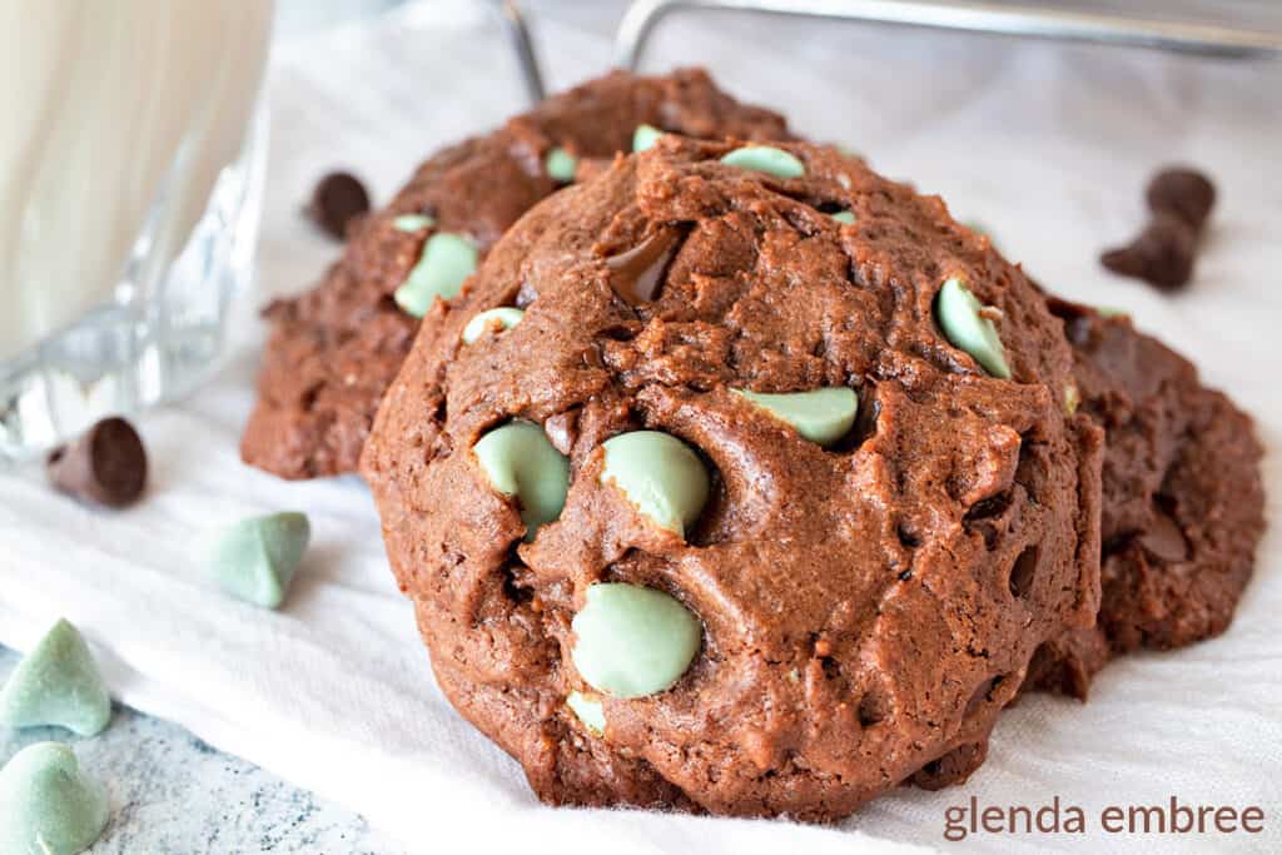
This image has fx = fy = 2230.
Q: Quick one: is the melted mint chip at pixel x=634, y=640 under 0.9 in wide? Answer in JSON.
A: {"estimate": true}
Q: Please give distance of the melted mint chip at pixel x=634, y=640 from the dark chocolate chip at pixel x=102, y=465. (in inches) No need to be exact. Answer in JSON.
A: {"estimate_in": 3}
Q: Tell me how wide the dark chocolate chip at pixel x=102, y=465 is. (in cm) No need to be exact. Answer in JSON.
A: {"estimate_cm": 1}
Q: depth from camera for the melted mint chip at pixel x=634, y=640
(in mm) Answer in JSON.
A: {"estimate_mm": 194}
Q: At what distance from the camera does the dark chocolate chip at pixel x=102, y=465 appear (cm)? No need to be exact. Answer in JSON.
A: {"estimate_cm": 25}
